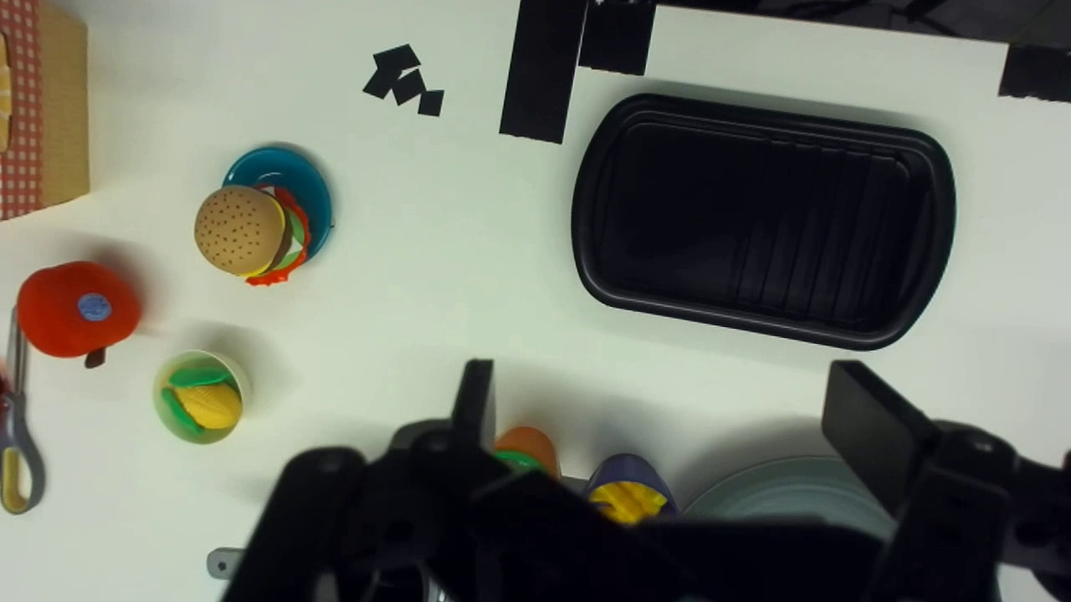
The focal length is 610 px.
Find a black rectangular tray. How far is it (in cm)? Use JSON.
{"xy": [764, 218], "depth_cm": 44.4}
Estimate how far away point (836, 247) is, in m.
0.44
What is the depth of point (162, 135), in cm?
51.0
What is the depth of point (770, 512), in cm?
45.9
